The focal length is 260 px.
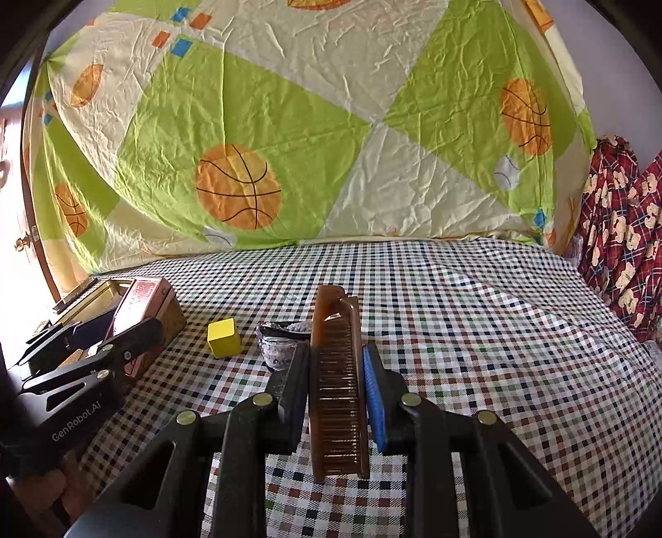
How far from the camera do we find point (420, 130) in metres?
0.334

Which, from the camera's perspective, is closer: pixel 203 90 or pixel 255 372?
pixel 255 372

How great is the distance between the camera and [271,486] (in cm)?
11.8

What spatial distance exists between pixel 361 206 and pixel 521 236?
0.326 m

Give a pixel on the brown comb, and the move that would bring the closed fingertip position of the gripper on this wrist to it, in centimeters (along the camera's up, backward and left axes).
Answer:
[337,385], offset (-0.6, 2.6, -0.1)

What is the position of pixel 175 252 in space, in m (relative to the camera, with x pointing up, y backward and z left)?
(0.070, -0.472, 0.343)

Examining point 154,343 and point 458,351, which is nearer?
point 154,343

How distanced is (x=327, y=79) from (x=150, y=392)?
46.3 cm

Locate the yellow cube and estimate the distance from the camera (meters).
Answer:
(224, 337), 0.219 meters

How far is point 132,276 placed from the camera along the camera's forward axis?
0.437 m

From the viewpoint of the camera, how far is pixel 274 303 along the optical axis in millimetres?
307

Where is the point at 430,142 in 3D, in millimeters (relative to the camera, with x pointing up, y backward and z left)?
(229, -342, -156)

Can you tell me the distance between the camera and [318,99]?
314 millimetres

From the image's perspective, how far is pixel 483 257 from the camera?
1.177 feet

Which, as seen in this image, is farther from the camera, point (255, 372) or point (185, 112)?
point (185, 112)

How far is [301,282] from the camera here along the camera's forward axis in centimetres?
34.7

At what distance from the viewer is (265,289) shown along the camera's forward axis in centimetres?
33.8

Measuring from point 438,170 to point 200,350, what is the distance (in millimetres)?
425

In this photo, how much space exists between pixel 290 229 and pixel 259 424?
1.268 ft
